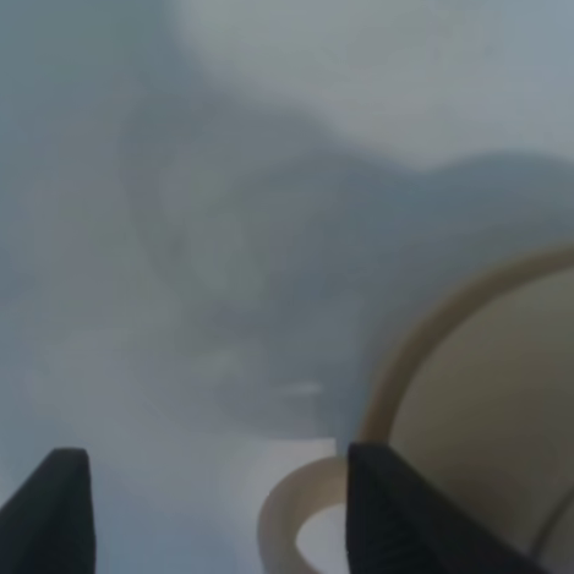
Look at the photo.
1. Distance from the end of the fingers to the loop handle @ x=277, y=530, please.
About 95 millimeters straight-line.
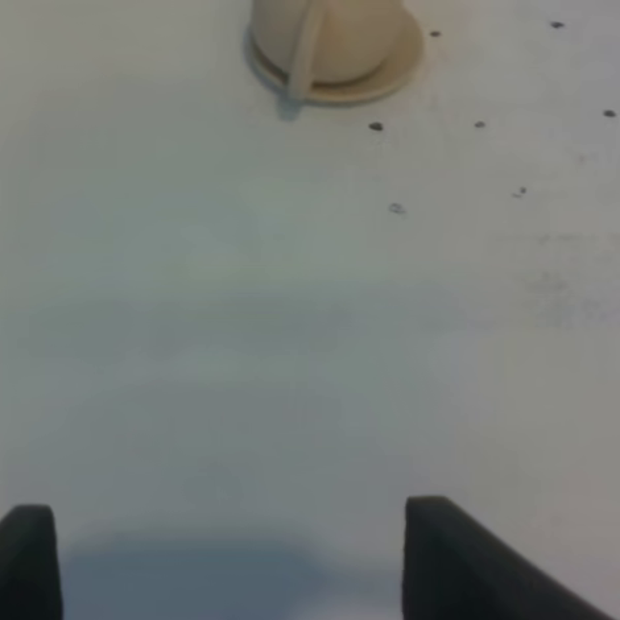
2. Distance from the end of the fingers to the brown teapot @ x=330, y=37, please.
About 385 millimeters straight-line.
